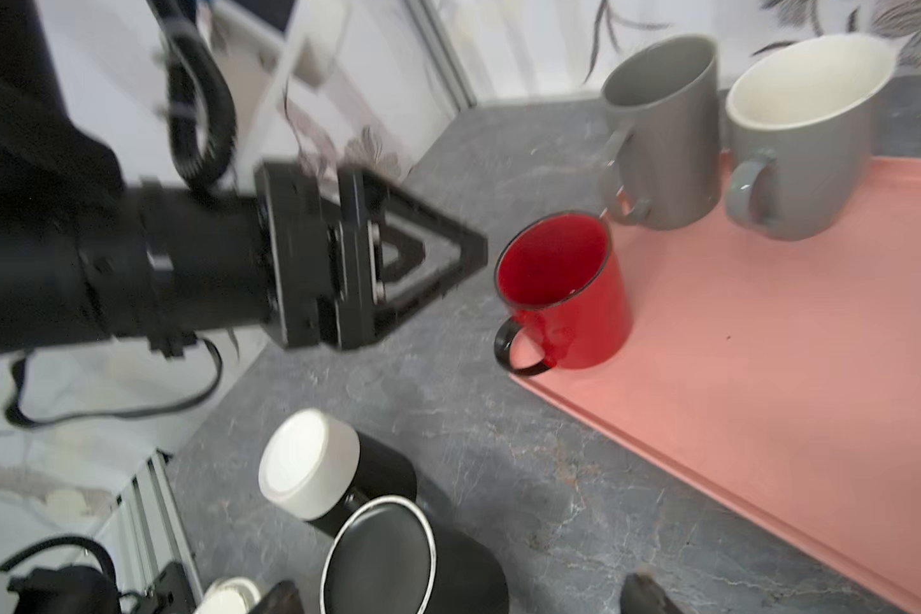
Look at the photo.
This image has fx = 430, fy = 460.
<question>A robot ignoring depth compares the image sizes of the red mug at (558,268) and the black mug at (414,594). Would it underestimate or overestimate the true size of the red mug at (558,268) relative to the black mug at (414,594)?
A) overestimate
B) underestimate</question>
<answer>B</answer>
<question>Starting at the black mug at (414,594) in the picture, which horizontal direction leads toward the red mug at (558,268), left or right?
A) right
B) left</question>
<answer>A</answer>
<question>In a mirror-image copy of this picture, where would the black mug at (414,594) be relative to the red mug at (558,268): right or left?
A) left
B) right</question>
<answer>B</answer>
